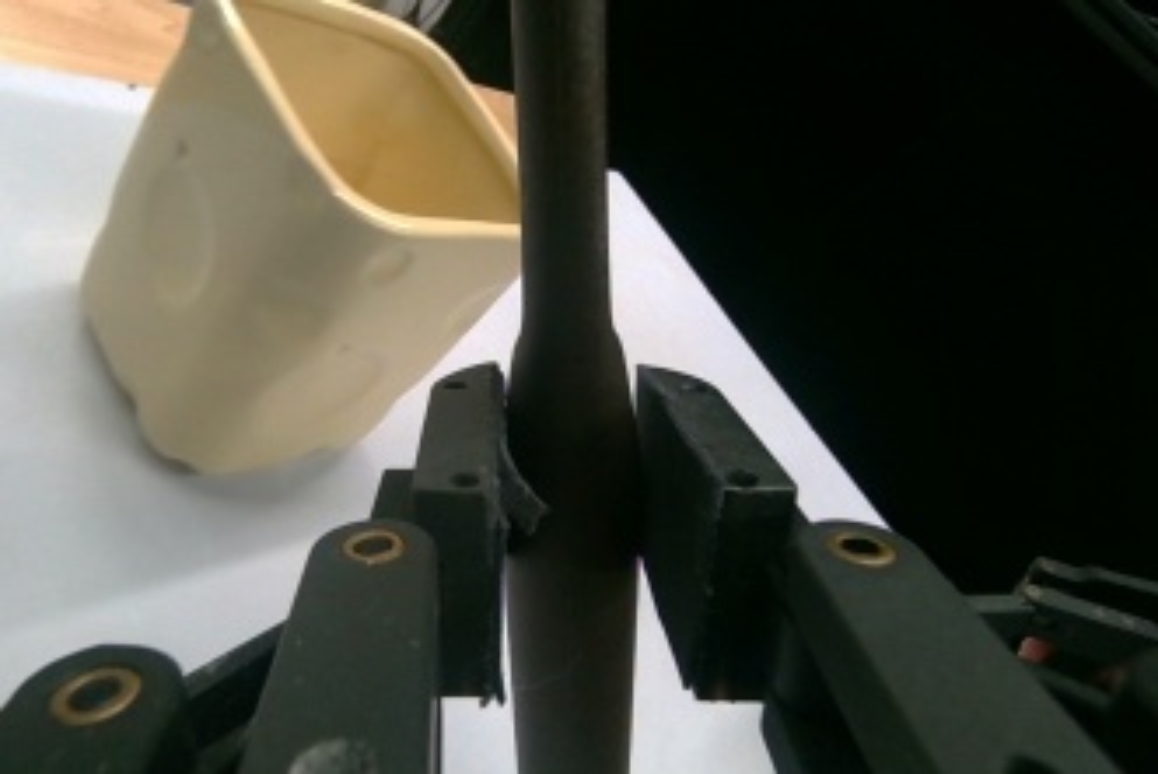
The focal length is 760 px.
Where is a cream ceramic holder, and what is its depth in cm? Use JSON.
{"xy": [306, 253], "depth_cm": 15.7}
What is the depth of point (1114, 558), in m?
0.953
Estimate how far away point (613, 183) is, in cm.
58.2
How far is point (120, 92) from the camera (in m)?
0.296
